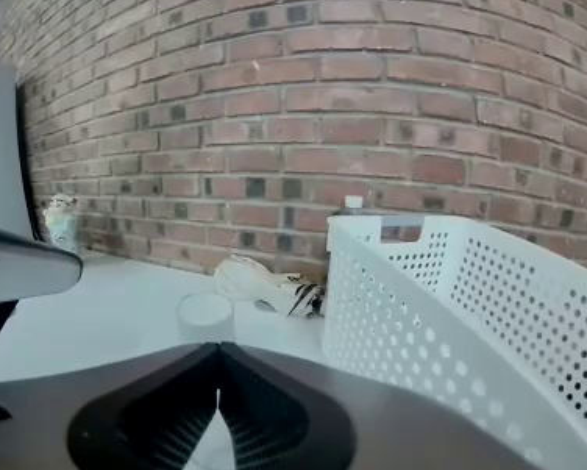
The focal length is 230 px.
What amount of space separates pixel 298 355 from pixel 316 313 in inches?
3.98

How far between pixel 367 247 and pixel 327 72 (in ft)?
1.17

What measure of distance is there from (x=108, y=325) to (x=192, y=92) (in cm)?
51.8

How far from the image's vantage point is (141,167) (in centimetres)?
50.7

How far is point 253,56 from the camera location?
40.2 centimetres

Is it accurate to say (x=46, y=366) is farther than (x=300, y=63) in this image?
No

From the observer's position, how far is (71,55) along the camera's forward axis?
0.42 meters

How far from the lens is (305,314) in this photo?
1.421ft

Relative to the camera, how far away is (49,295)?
1.161ft

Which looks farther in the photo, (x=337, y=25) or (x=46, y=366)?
(x=337, y=25)

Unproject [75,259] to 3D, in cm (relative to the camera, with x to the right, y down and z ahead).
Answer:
(-14.4, 1.9, 11.5)

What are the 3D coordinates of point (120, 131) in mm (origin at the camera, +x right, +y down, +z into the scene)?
(-443, -282, 483)

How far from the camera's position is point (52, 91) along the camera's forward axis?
1.506 feet

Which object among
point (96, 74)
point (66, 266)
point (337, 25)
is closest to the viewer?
point (66, 266)

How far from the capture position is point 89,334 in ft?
0.97

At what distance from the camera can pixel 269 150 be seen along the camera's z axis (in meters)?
0.46

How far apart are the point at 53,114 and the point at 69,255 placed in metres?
0.88

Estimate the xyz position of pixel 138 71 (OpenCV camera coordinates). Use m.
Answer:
(-0.360, -0.418, 0.426)

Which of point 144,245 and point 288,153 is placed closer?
point 288,153

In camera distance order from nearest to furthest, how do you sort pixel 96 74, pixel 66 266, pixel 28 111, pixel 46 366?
pixel 66 266, pixel 46 366, pixel 96 74, pixel 28 111

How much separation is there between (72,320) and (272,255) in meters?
0.45

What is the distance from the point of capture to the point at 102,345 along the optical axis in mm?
284

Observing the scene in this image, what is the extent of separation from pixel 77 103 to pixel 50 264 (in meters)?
0.76
